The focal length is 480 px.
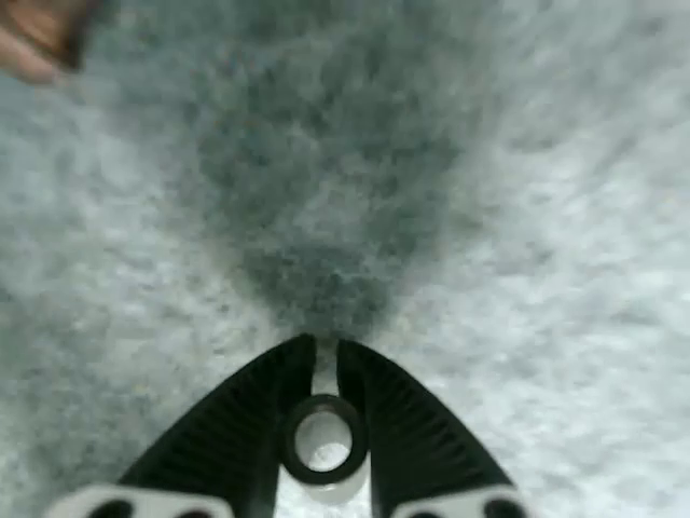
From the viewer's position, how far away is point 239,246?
0.382ft

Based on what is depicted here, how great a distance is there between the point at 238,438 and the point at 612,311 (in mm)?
95

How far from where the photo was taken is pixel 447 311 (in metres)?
0.12

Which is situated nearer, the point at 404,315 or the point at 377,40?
the point at 377,40

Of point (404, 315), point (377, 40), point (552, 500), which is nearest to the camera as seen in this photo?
point (377, 40)

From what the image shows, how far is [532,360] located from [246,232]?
0.266ft

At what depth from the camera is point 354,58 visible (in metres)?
0.10

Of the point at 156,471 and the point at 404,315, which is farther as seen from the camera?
the point at 404,315

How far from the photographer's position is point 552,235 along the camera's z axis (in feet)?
0.38

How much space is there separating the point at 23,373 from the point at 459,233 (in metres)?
0.12

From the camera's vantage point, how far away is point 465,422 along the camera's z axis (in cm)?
13.6

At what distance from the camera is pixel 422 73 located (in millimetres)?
105

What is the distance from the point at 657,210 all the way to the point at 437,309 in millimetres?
56

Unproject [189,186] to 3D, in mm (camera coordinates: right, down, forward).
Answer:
(-39, -17, 112)

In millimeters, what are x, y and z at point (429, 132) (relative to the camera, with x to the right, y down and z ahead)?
(16, -28, 108)

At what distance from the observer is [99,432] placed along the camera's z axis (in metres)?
0.13

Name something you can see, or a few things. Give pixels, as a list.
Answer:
- small black sleeve (321, 441)

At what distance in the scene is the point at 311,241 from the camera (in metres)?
0.12
